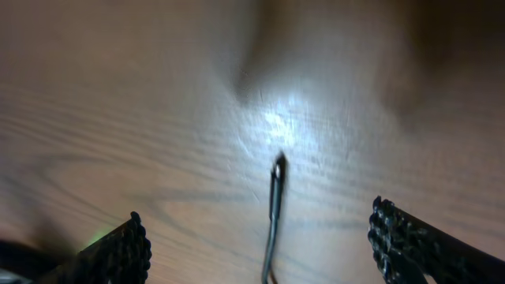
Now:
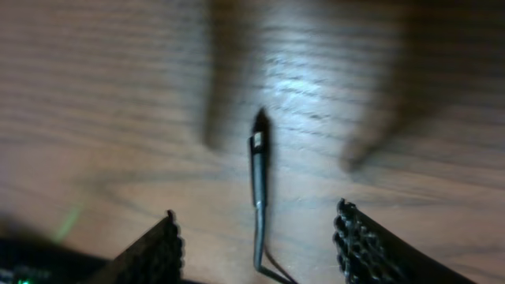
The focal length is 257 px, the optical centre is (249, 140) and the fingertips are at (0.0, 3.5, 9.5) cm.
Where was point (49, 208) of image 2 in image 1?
[91, 218]
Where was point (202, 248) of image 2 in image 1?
[217, 266]
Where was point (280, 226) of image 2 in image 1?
[286, 246]
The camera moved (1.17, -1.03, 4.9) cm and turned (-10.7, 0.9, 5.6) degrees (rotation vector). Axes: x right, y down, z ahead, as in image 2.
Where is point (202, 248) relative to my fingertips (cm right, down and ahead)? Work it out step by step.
Match in image 1: (217, 266)
Lens distortion: small
Corrected for the turn = (217, 266) rotated by (10.7, -0.9, -5.6) degrees = (225, 214)
Shift in y = 214 - 248 = -34 px
Pixels from centre = 214 - 140 = 74 px
Depth = (focal length · move down - pixels from centre · move ahead) / shift = (257 · (-1.03) - 74 · 4.9) / (-34) = (-264.71 - 362.6) / (-34) = -627.31 / (-34) = 18.5 cm
Right of the camera = (x - centre x) · depth / focal length = (202 - 249) · 18.5 / 257 = -3.4 cm
Down from the camera = (y - centre y) · depth / focal length = (248 - 140) · 18.5 / 257 = 7.8 cm
From the fingertips = (right, down, depth) - fingertips = (-3.4, 7.8, 18.5) - (0.0, 3.5, 9.5) = (-3.4, 4.3, 9.0) cm
Between the fingers? no
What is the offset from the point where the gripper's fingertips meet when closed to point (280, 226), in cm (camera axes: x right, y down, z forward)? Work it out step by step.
Match in image 1: (286, 246)
Lens distortion: small
Corrected for the turn = (286, 246) rotated by (10.7, -0.9, -5.6) degrees = (287, 190)
Shift in y = 190 - 226 = -36 px
Pixels from centre = 190 - 140 = 50 px
Depth = (focal length · move down - pixels from centre · move ahead) / shift = (257 · (-1.03) - 50 · 4.9) / (-36) = (-264.71 - 245) / (-36) = -509.71 / (-36) = 14.2 cm
Right of the camera = (x - centre x) · depth / focal length = (280 - 249) · 14.2 / 257 = 1.7 cm
Down from the camera = (y - centre y) · depth / focal length = (226 - 140) · 14.2 / 257 = 4.8 cm
From the fingertips = (right, down, depth) - fingertips = (1.7, 4.8, 14.2) - (0.0, 3.5, 9.5) = (1.7, 1.3, 4.7) cm
Between the fingers? no
